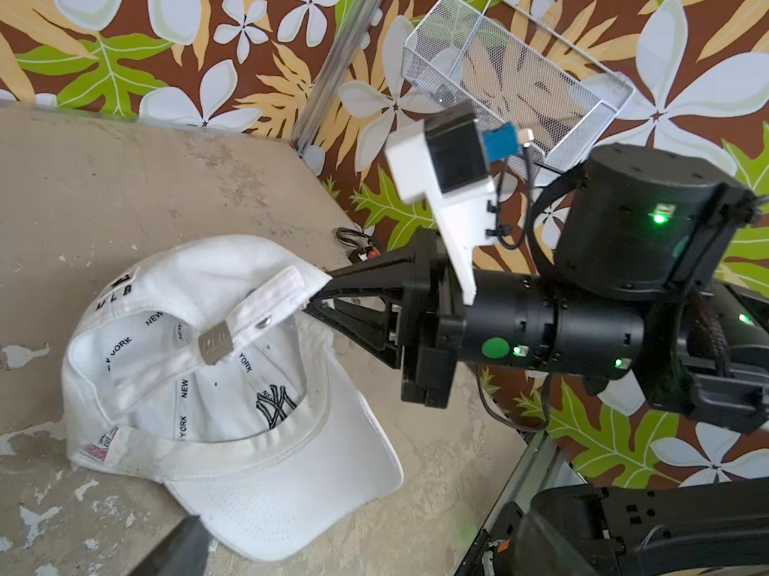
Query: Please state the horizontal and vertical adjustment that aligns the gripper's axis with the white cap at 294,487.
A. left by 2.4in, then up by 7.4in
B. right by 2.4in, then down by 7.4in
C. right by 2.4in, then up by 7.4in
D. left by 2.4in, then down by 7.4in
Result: D.
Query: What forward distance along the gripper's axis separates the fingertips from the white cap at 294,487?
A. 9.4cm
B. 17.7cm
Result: B.
